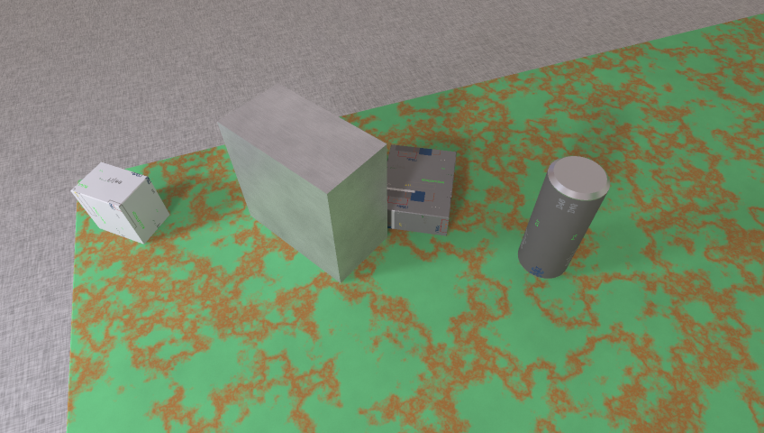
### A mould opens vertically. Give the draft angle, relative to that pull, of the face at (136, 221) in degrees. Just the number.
0

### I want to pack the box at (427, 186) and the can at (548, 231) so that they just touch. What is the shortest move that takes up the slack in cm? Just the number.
8.0

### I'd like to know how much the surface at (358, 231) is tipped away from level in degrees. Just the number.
90

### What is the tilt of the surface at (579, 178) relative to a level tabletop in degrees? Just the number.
0

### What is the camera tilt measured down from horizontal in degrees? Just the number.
51

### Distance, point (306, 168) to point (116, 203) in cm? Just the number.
22.3

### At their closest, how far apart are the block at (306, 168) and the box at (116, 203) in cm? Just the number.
9.6

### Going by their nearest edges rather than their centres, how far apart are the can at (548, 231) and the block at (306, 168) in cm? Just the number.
14.5

